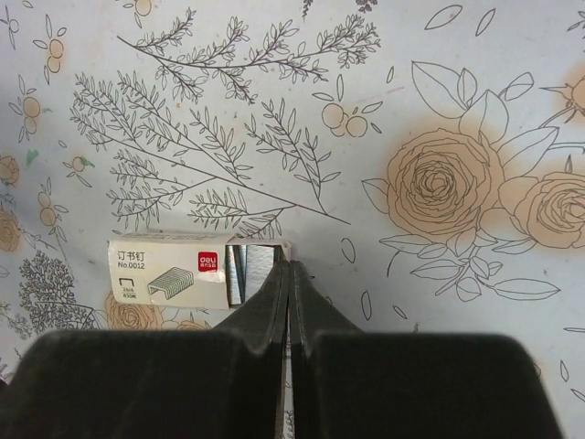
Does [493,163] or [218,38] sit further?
[218,38]

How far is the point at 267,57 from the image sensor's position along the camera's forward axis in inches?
5.71

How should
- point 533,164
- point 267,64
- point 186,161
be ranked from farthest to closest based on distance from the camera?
point 186,161 → point 267,64 → point 533,164

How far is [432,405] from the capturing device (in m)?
0.029

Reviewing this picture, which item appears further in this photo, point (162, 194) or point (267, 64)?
point (162, 194)

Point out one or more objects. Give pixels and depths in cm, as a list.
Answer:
- small cream-white box [165,269]: 15.5 cm

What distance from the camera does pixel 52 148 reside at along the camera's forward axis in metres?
0.195

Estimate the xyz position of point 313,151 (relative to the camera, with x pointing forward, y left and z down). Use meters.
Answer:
(0.146, -0.009, -0.029)

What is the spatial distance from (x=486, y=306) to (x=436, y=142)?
65 millimetres

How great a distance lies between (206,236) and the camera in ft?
0.533

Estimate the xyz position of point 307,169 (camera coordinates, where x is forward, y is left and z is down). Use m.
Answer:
(0.148, -0.006, -0.022)

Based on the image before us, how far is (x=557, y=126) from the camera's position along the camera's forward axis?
0.383ft

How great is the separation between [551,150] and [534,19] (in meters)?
0.042

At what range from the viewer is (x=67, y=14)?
0.573ft

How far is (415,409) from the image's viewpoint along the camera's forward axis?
0.029m

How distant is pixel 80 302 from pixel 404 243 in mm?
187

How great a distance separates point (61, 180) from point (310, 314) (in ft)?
0.581

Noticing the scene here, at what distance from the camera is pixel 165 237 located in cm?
16.0
